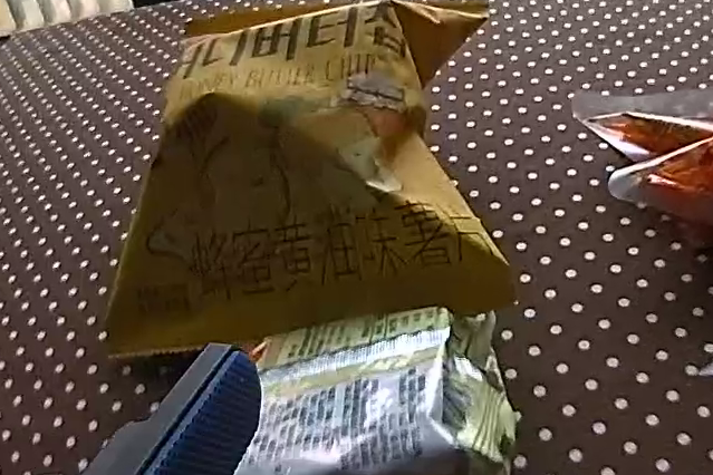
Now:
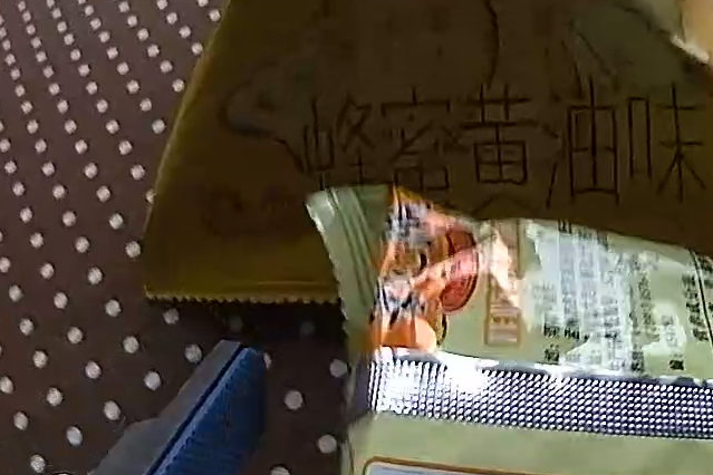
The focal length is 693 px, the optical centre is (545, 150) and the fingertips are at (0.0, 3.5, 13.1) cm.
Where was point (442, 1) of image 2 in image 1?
[258, 172]
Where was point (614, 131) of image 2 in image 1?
[351, 236]
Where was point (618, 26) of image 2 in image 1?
[342, 178]
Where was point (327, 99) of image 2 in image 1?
[203, 233]
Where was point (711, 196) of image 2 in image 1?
[409, 268]
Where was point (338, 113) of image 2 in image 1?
[210, 240]
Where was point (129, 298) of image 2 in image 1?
[101, 361]
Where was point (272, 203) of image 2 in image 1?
[178, 293]
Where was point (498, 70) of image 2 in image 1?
[290, 208]
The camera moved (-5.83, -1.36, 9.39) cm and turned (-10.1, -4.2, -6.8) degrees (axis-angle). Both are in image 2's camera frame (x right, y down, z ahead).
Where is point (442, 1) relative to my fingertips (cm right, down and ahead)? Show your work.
Match in image 1: (258, 172)
Lens distortion: too large to triangulate
Depth by eye ≈ 12.5 cm
Right of the camera = (x - centre x) * depth / focal length = (442 - 545) * 12.5 / 693 = -1.9 cm
Down from the camera = (y - centre y) * depth / focal length = (1 - 150) * 12.5 / 693 = -2.7 cm
Offset = (right, down, depth) - fingertips = (-1.9, -2.7, 12.5) - (0.0, 3.5, 13.1) = (-1.9, -6.2, -0.6) cm
Between the fingers? no
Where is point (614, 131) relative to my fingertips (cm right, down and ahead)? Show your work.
Match in image 1: (351, 236)
Lens distortion: small
Without the rotation = (351, 236) rotated by (10.1, 4.2, 6.8) degrees = (404, 93)
Parallax in x = 404 - 614 = -210 px
Pixels from centre = 404 - 545 = -141 px
Depth = (focal length * move right - pixels from centre * move ahead) / parallax = (693 * (-5.83) - (-141) * 9.39) / (-210) = (-4040.19 - (-1323.99)) / (-210) = -2716.2 / (-210) = 12.9 cm
Right of the camera = (x - centre x) * depth / focal length = (614 - 545) * 12.9 / 693 = 1.3 cm
Down from the camera = (y - centre y) * depth / focal length = (131 - 150) * 12.9 / 693 = -0.4 cm
Offset = (right, down, depth) - fingertips = (1.3, -0.4, 12.9) - (0.0, 3.5, 13.1) = (1.3, -3.9, -0.2) cm
Between the fingers? no
